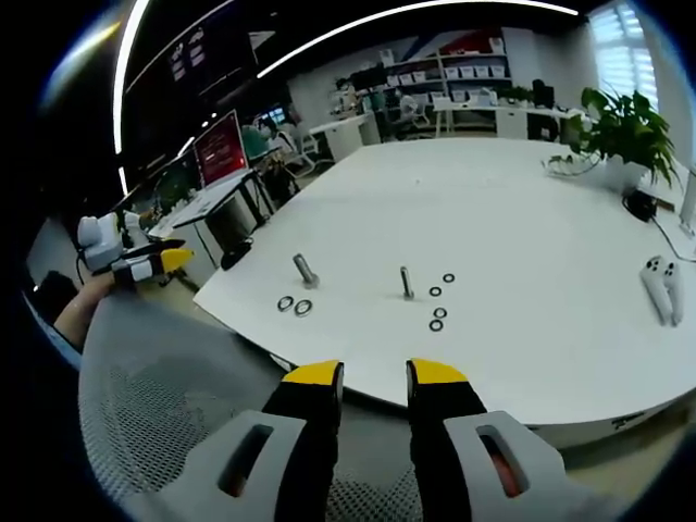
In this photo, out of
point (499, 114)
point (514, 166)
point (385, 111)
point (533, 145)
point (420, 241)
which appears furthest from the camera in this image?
point (385, 111)

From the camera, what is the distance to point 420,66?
376.6cm

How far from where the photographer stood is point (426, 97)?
4.229 m

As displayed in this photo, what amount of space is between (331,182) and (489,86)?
511.5 centimetres

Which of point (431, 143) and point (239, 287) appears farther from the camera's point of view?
point (431, 143)

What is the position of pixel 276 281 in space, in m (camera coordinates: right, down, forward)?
(-0.191, 0.045, 0.476)

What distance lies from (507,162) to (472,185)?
10.24 inches

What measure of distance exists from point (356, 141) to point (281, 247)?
11.839 feet

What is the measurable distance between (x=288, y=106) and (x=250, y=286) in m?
5.950

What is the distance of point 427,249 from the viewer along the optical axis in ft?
1.380

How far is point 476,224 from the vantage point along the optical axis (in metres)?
0.436

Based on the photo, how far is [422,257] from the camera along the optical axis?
409 millimetres

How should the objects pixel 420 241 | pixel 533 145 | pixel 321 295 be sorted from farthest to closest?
pixel 533 145 > pixel 420 241 > pixel 321 295

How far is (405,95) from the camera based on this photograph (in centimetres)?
441.6

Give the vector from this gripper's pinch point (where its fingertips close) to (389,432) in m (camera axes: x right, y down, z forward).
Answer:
(0.017, 0.133, 0.072)

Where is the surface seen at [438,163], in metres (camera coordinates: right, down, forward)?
(0.270, -0.352, 0.752)

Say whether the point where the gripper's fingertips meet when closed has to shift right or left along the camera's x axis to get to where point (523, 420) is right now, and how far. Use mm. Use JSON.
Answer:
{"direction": "right", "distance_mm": 164}

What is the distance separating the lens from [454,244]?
41.1 centimetres

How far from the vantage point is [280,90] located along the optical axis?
433.2 cm

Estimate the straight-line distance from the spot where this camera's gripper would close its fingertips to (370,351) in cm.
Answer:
18.1

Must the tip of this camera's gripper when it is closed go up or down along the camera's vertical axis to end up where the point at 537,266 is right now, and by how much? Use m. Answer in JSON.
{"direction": "up", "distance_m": 0.045}

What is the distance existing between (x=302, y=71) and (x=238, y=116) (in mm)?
5892

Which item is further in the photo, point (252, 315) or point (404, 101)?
point (404, 101)

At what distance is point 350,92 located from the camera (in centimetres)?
416.7

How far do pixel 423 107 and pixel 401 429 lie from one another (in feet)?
16.275

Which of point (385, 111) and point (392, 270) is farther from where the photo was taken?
point (385, 111)

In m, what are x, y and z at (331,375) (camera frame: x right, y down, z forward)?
(-0.014, 0.050, 0.090)
